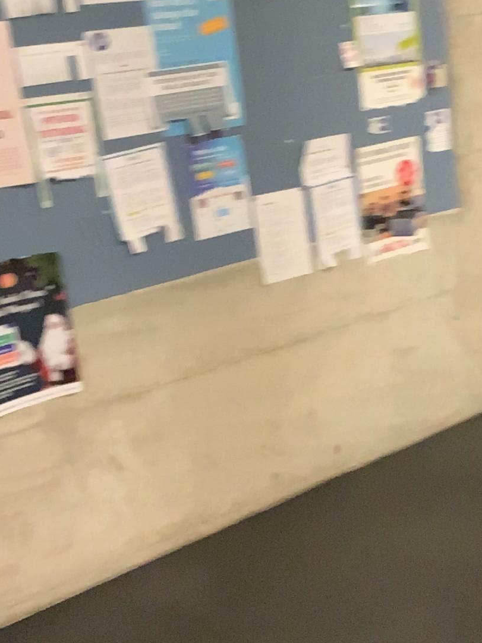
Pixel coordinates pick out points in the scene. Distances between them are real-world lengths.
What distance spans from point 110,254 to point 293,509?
1081 mm

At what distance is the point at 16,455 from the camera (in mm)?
2707

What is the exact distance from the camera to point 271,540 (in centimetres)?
302

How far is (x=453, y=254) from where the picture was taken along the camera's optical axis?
11.6 feet

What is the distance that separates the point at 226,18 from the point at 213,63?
14 centimetres

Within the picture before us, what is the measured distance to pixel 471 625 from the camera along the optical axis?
2.43 metres

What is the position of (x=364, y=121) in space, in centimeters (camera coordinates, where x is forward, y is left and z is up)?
(322, -42, 68)

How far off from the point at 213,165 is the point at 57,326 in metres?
0.69

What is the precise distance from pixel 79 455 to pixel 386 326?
123 cm

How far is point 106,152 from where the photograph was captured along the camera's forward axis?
2.72 meters

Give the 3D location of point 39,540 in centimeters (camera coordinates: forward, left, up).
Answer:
(278, 58, -63)

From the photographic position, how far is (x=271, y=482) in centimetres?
323

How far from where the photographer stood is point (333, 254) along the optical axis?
10.6 feet

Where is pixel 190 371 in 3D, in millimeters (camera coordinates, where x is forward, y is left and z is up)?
(2989, 157, -156)

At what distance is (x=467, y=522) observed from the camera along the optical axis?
2.95m

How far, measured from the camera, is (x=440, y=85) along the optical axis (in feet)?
11.1
